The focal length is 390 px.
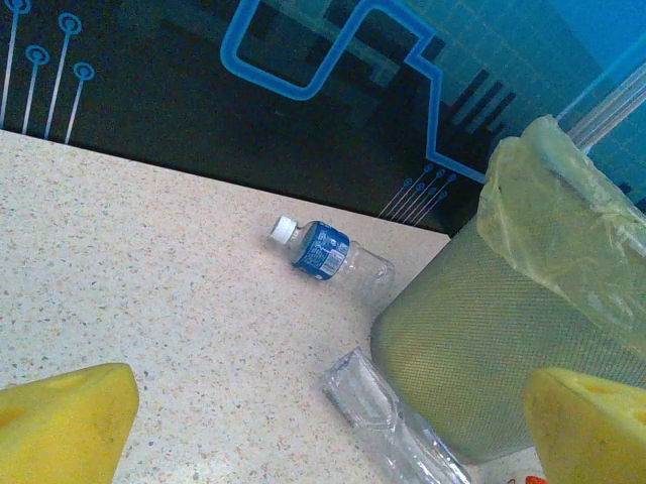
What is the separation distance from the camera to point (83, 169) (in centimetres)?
40.8

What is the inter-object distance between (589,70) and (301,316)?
0.629m

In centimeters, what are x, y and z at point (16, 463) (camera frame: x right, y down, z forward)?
(-4.8, 3.4, 6.1)

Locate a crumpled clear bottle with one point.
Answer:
(389, 424)

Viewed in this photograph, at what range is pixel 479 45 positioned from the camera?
0.529 m

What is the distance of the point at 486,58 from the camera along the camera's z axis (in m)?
0.549

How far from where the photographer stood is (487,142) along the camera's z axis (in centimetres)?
69.2

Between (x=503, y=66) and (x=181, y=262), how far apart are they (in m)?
0.523

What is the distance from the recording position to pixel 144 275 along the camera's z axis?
1.192 feet

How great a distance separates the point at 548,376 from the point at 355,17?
452 millimetres

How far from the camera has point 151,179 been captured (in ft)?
1.499

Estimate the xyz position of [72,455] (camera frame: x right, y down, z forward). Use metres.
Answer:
(-0.047, 0.040, 0.073)

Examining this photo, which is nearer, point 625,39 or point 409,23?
point 409,23

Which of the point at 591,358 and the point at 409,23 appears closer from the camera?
the point at 591,358

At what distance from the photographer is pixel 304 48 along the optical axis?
44.3 centimetres

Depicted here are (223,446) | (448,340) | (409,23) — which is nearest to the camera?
(223,446)

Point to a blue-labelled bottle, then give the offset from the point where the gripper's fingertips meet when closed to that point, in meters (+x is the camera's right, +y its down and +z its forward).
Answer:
[325, 250], offset (0.002, -0.024, 0.370)

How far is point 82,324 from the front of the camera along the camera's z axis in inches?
11.87

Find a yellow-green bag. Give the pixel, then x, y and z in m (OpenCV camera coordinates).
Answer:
(565, 222), at (0.178, -0.014, 0.286)

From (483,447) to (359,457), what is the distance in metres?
0.139
